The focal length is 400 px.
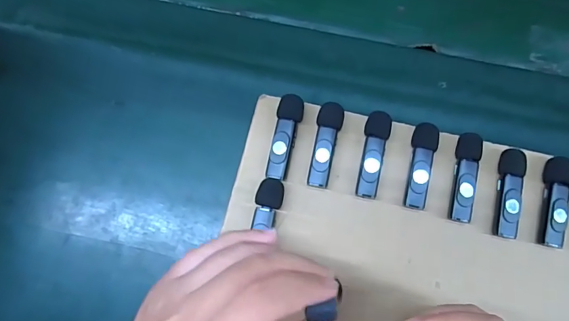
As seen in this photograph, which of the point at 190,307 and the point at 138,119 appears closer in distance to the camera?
the point at 190,307

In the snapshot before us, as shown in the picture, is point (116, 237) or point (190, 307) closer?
point (190, 307)

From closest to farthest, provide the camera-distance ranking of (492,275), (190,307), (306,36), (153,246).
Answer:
(190,307) < (492,275) < (153,246) < (306,36)

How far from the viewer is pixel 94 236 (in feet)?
1.003

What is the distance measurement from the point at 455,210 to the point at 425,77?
11.2 cm

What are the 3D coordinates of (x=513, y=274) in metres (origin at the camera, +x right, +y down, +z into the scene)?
(0.164, 0.082, 0.273)

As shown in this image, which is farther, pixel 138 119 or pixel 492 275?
pixel 138 119

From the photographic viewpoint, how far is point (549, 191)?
273 millimetres

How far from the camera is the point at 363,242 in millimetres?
287

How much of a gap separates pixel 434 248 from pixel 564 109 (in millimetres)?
156

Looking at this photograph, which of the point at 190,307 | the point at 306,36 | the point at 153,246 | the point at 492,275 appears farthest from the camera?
the point at 306,36

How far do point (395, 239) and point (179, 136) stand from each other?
0.183m

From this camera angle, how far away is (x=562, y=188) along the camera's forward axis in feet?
0.884

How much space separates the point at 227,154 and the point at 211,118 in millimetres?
33

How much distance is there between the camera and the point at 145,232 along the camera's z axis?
30.5 cm

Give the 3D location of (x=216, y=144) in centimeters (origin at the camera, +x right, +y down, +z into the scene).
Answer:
(-5.2, -1.3, 31.4)

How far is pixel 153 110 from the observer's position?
32.6 cm

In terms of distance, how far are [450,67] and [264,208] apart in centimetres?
19.3

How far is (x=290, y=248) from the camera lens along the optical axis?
28.7cm

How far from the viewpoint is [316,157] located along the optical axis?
28.9cm

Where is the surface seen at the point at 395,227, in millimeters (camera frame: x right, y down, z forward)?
(83, 49, 288)

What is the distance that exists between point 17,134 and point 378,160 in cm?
27.7

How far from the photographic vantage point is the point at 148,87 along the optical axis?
0.328 m
